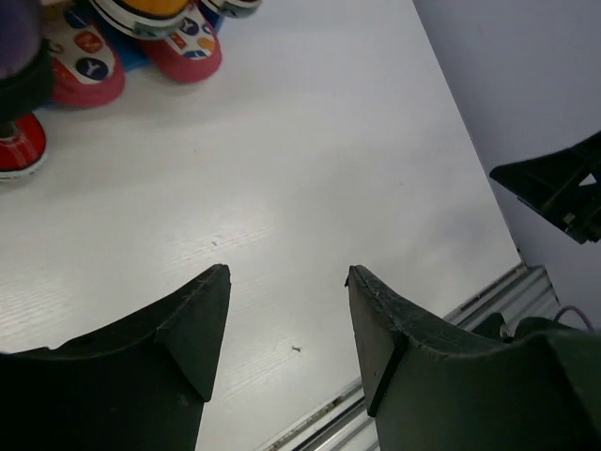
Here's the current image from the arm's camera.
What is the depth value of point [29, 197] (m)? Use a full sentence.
Point [29, 197] lies at roughly 0.335 m from the camera.
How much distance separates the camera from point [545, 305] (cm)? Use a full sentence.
Looking through the camera, point [545, 305] is about 71.3 cm away.
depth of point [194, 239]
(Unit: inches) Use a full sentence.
Point [194, 239] lies at roughly 15.9 in from the camera.
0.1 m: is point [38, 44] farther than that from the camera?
Yes
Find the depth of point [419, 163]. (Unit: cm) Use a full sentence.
Seen from the camera, point [419, 163] lies at a depth of 63.2 cm.
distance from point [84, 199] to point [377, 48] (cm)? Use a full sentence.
Measured point to point, point [84, 199] and point [377, 48] are 54.0 cm apart.
